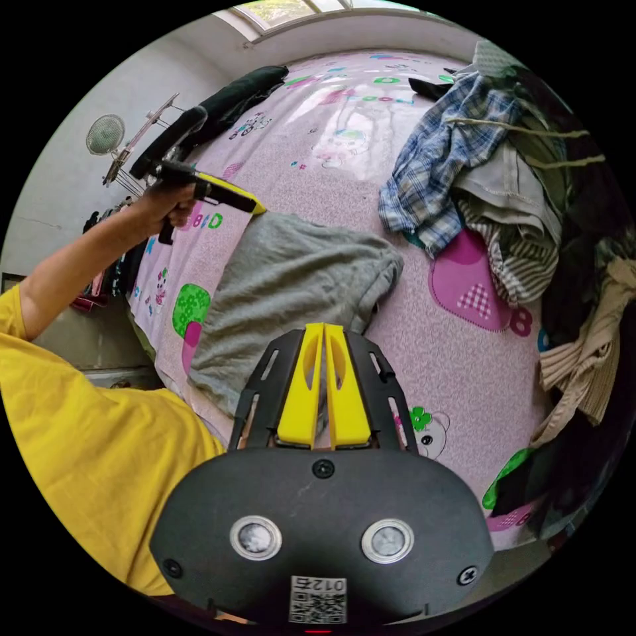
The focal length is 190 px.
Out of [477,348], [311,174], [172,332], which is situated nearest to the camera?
[477,348]

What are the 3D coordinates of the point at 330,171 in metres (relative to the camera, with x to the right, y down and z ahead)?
(0.020, -0.279, 0.271)

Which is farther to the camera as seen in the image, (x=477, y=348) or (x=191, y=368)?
(x=191, y=368)

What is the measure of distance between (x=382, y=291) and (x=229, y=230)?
33.4 centimetres

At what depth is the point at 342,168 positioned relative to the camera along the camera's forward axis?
26.4 cm

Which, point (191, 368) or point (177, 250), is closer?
point (191, 368)

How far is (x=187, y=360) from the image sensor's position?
0.357 meters

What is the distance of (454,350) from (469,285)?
3.41 inches

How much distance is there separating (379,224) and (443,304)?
0.465 ft

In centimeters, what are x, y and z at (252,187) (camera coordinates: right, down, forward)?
(-14.8, -30.3, 33.1)

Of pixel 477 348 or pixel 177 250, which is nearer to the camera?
pixel 477 348

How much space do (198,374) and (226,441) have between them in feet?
0.488

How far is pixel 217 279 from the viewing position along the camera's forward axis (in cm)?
33.9

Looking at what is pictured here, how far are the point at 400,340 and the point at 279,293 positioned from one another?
0.174 metres

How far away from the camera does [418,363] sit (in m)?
0.211

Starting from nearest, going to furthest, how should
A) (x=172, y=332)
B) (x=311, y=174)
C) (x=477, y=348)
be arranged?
1. (x=477, y=348)
2. (x=311, y=174)
3. (x=172, y=332)

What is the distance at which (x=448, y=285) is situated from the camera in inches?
7.99

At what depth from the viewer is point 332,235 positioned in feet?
0.778

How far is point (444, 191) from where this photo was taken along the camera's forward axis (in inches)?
6.83

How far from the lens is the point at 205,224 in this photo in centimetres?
36.8

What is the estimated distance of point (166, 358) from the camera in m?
0.382

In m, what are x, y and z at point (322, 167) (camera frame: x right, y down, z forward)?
(0.007, -0.294, 0.276)

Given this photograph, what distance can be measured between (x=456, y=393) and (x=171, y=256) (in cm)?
73.5
